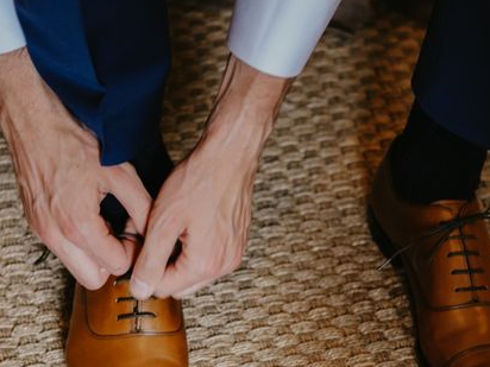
Let's figure out how wide the dark sock @ (434, 162) is. Report lengths in cm. No need to be exact. 8 cm
